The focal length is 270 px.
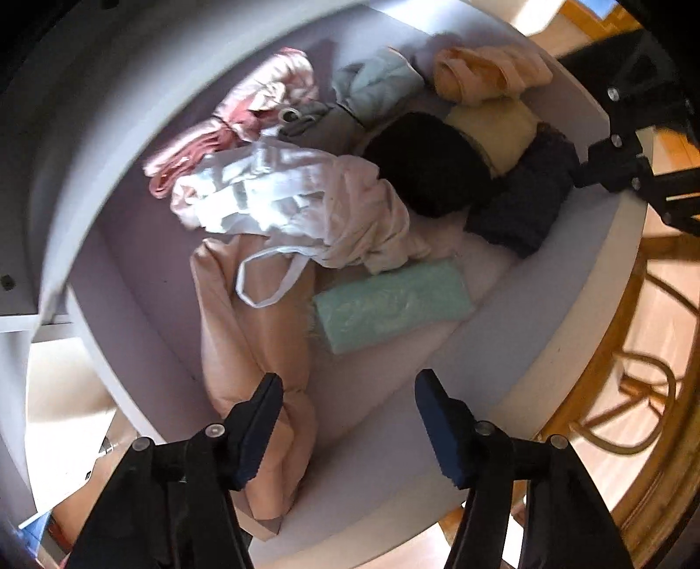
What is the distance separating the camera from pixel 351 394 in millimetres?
221

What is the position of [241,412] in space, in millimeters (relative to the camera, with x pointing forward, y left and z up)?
(88, 39, -40)

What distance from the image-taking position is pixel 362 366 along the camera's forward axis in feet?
0.723

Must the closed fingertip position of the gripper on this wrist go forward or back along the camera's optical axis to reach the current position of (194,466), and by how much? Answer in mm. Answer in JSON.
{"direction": "back", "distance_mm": 75}

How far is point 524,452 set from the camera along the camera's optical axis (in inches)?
2.55

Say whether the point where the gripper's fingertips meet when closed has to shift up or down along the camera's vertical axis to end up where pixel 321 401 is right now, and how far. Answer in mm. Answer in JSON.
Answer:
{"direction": "down", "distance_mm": 48}

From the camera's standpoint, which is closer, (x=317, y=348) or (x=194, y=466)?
(x=194, y=466)

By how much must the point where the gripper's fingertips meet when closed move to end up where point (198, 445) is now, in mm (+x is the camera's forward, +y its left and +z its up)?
(-65, 46, -9)

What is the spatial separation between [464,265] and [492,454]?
0.190 metres

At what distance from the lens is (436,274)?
209 mm

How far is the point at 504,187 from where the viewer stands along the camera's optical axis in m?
0.201

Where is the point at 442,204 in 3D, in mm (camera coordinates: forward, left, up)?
(204, -78, 83)

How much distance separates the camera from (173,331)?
22.2 cm

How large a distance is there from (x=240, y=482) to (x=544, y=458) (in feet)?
0.316

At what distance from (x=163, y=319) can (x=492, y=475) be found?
0.278 metres

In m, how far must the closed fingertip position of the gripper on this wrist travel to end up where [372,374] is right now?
0.096

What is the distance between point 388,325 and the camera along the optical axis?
0.207m

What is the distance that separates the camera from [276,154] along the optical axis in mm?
161

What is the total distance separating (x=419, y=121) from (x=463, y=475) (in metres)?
0.253

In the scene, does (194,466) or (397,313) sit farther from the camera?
(397,313)

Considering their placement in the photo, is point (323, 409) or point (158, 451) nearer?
point (158, 451)

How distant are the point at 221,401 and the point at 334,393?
9.4 cm

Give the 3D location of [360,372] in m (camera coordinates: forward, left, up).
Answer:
(0.220, -0.010, -0.057)

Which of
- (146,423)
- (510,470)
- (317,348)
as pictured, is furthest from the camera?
(317,348)

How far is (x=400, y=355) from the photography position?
0.724 ft

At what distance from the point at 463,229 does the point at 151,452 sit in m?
0.263

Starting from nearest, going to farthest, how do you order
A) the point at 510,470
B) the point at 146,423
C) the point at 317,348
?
1. the point at 510,470
2. the point at 146,423
3. the point at 317,348
